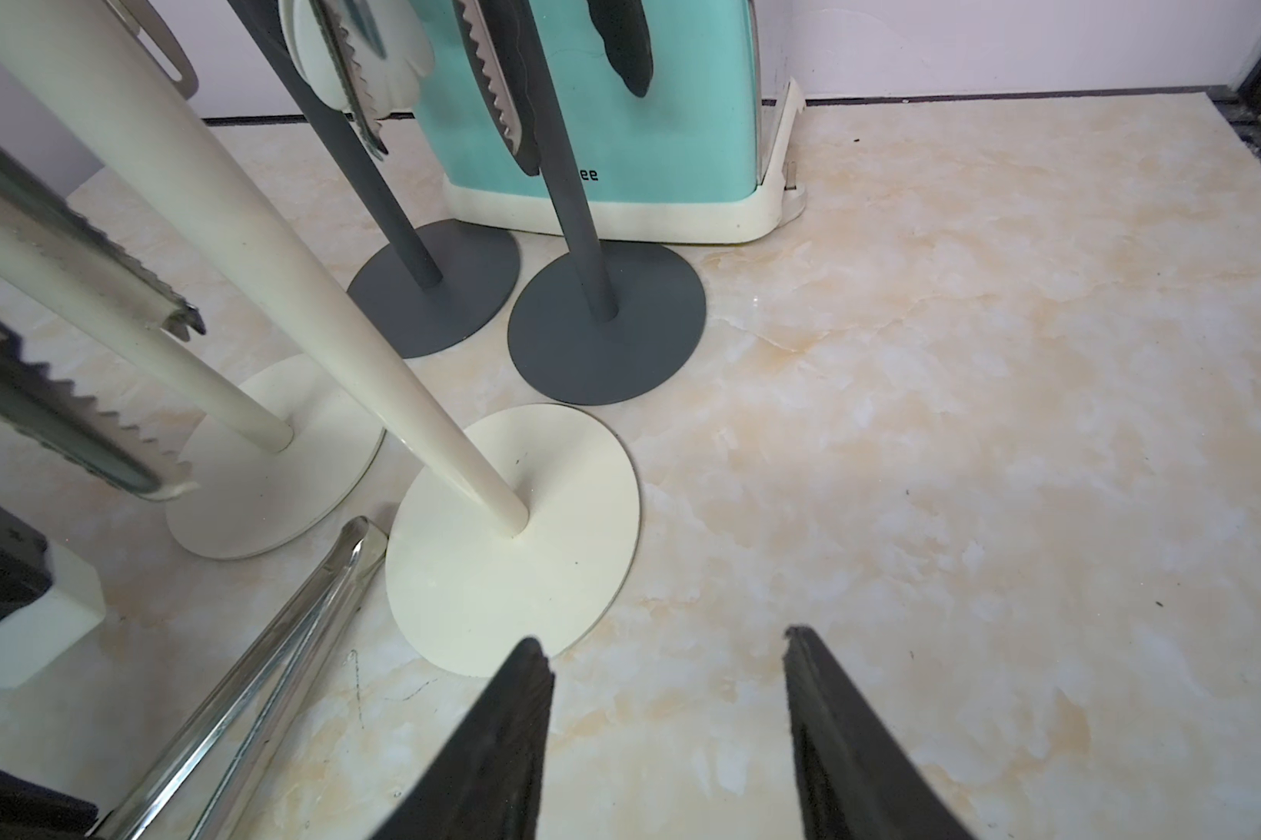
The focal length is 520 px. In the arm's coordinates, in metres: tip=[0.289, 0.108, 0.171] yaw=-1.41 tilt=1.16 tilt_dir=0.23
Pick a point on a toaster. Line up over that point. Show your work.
Toaster: pixel (682, 153)
Where the gripper would land: (722, 756)
Gap right in the image ≈ -0.004 m
Gap up in the image ≈ 0.284 m
Image right, in the arm's axes = (cos(yaw), sin(yaw)) = (cos(-1.41), sin(-1.41)) = (0.160, -0.987)
Image up, in the arm's axes = (-sin(yaw), cos(yaw)) = (0.987, 0.160)
Move = gap right * image right + gap up * image up = -0.004 * (0.160, -0.987) + 0.284 * (0.987, 0.160) = (0.280, 0.049) m
Goal = tip + move = (0.289, 0.108) + (0.280, 0.049) = (0.569, 0.157) m
Distance to move = sqrt(0.280^2 + 0.049^2) = 0.284 m
Lined up to begin with (within 0.02 m)? 0.284 >= 0.02, so no
